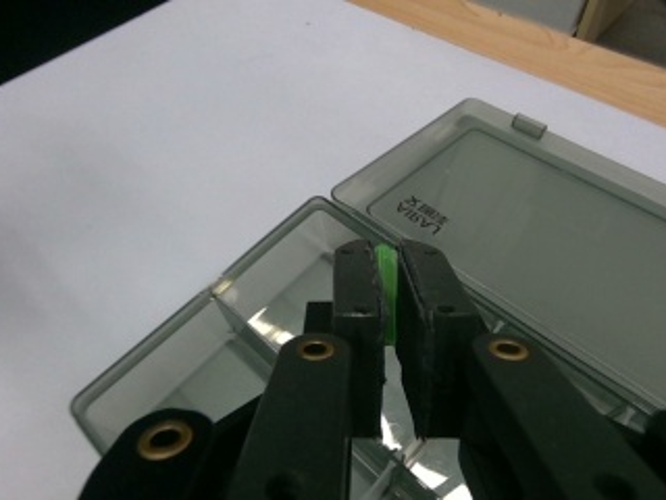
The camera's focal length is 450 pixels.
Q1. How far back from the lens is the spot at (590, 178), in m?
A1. About 0.246 m.

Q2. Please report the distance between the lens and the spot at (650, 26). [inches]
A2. Maybe 54.3 in.

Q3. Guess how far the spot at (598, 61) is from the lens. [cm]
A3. Roughly 34.2 cm from the viewpoint.

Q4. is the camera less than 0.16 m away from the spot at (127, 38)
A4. no

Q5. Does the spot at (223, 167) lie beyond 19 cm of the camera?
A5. yes

